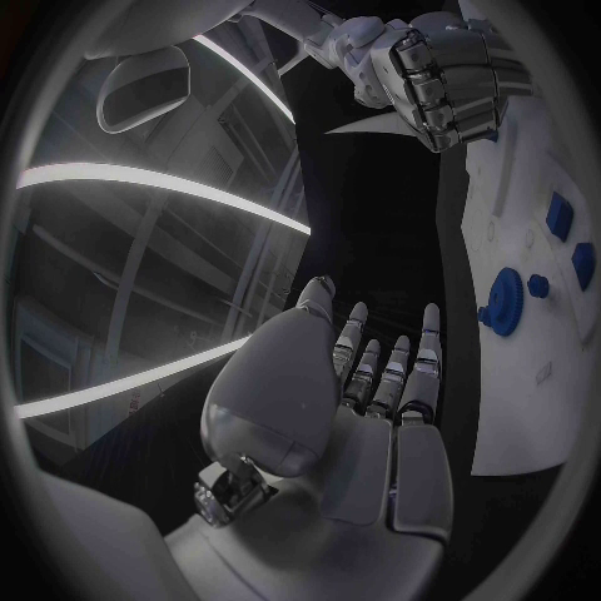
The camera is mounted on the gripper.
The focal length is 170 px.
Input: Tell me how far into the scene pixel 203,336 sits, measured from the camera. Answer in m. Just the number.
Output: 2.30
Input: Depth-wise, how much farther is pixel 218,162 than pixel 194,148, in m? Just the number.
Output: 0.33
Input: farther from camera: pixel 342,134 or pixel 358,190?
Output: pixel 358,190
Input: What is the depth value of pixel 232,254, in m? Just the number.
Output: 2.55
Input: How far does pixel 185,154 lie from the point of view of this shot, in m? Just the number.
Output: 1.55
